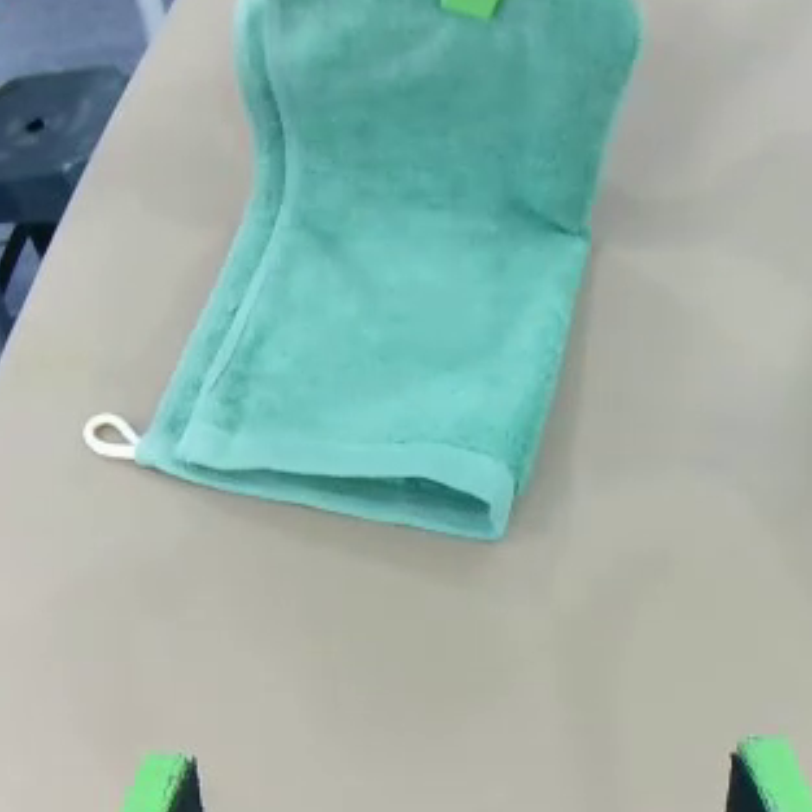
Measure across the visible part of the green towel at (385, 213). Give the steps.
Real size ≈ 17.0 cm
Edges: (255, 184), (584, 258)
Apparent size = √((584 − 255)² + (258 − 184)²) = 337 px
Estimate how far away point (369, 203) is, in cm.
45.1
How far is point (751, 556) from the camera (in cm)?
38.9
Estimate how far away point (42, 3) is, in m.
2.159
